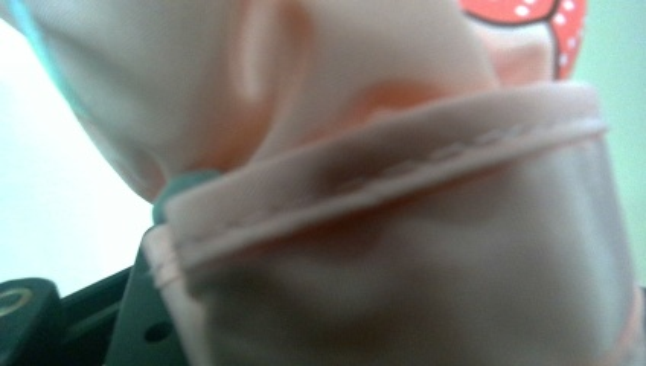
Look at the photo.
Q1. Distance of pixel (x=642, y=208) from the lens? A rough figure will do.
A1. approx. 200 mm

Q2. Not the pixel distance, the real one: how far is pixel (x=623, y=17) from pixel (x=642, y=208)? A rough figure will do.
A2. approx. 142 mm

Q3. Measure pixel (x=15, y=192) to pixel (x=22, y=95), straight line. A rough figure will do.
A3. approx. 65 mm

